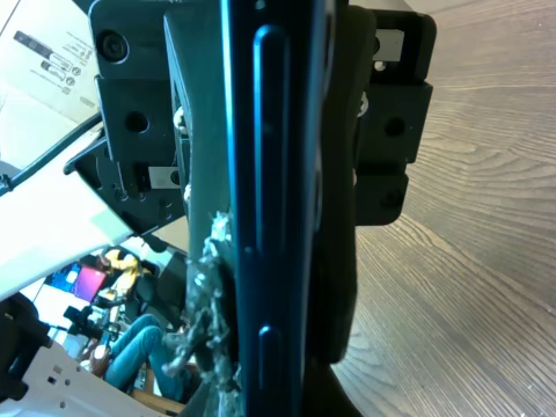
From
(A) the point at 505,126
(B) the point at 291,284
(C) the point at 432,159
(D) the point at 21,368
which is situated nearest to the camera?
(B) the point at 291,284

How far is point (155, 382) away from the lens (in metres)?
2.010

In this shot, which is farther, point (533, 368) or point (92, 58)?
point (92, 58)

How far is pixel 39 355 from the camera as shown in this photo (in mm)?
331

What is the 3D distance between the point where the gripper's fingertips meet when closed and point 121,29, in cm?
9.2

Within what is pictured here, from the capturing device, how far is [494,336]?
34.5cm

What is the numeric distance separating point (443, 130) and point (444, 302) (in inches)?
10.72

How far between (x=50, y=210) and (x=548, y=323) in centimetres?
38.5

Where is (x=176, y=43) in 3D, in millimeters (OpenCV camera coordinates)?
(-21, -34, 76)

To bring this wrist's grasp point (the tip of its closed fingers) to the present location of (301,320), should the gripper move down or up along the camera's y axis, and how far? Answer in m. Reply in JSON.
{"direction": "up", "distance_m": 0.017}

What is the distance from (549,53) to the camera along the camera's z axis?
1.478ft

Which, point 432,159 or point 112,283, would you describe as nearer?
point 432,159

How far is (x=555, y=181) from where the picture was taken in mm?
366

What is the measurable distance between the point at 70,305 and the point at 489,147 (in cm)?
247.1

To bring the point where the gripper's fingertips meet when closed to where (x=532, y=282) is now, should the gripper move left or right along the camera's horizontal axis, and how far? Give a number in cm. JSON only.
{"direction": "right", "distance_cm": 23.2}

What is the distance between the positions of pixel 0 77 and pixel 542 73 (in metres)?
0.917

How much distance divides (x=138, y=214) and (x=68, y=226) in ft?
0.158

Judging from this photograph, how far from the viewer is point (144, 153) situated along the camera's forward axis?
0.413ft

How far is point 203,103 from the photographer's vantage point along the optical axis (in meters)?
0.070

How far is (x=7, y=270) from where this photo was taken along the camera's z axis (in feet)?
0.795

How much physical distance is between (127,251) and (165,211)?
378.9cm

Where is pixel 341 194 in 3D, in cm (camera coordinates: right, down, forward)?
(1.1, -0.2, 6.3)

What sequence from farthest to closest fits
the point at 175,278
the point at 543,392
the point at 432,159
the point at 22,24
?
1. the point at 175,278
2. the point at 22,24
3. the point at 432,159
4. the point at 543,392

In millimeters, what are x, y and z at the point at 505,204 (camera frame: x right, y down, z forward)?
(247, -4, 403)

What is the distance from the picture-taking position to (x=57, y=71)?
29.89 inches

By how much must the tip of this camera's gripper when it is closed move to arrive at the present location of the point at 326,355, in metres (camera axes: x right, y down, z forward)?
(0.007, -0.009, -0.031)

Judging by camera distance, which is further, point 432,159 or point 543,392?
point 432,159
